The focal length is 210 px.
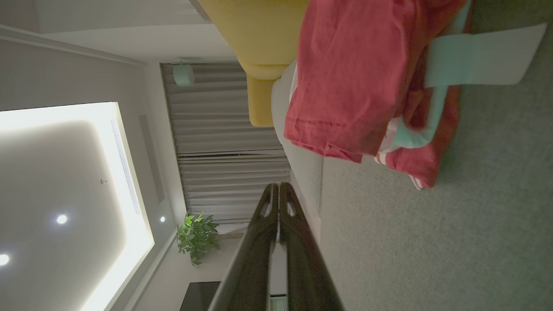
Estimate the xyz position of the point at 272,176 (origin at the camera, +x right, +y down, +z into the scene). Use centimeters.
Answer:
(-8.6, 6.9, 398.1)

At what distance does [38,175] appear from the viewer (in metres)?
1.627

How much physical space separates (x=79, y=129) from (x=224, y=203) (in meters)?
2.494

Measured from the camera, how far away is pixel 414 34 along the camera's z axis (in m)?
0.093

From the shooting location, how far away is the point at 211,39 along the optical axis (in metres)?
2.003

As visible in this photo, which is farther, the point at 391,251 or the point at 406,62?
the point at 391,251

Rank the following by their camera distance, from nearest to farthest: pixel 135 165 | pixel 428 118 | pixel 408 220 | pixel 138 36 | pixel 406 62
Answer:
pixel 406 62, pixel 428 118, pixel 408 220, pixel 138 36, pixel 135 165

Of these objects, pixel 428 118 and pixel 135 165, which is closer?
pixel 428 118

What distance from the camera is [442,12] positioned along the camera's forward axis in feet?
0.303

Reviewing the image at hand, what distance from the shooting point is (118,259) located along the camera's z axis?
2.653m

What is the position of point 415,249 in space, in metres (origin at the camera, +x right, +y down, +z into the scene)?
(0.107, 0.059, 0.162)

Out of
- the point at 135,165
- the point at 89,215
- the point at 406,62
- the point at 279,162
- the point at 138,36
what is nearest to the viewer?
the point at 406,62

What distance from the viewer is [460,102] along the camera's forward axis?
12.1 centimetres

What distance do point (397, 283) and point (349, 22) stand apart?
209 millimetres

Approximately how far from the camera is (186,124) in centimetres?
363.9

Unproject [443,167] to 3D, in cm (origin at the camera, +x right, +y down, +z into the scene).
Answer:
(10.7, -0.3, 13.5)

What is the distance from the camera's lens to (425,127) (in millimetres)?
126

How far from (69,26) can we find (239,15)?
1874 millimetres

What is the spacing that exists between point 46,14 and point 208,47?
1.325 meters

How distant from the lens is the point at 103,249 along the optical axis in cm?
241.6

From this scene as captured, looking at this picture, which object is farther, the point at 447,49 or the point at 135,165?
the point at 135,165

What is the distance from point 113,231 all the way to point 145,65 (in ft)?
8.110

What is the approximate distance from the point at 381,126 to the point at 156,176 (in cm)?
413.6
